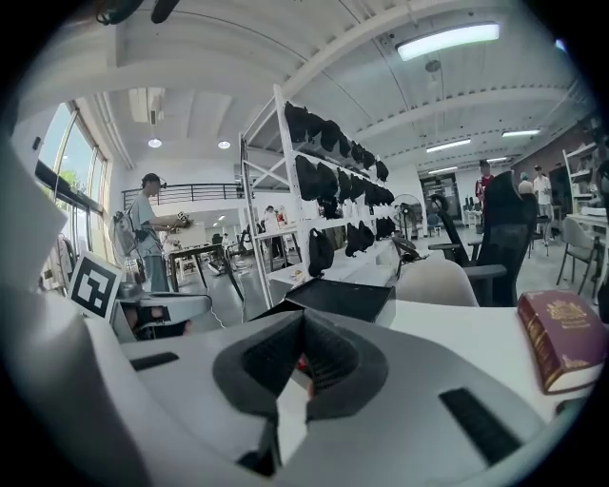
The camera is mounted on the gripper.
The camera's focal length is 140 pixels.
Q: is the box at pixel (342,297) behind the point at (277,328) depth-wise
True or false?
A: True
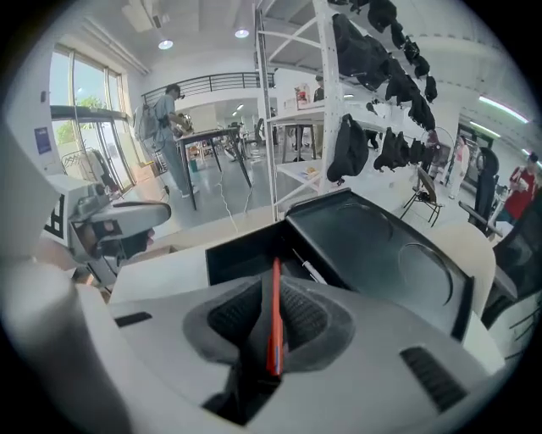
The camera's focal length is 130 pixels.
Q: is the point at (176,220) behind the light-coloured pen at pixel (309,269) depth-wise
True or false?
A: True
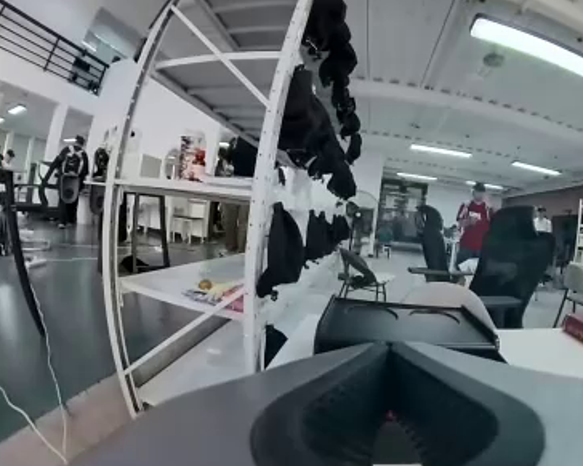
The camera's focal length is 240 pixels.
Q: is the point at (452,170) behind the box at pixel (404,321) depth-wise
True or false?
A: True
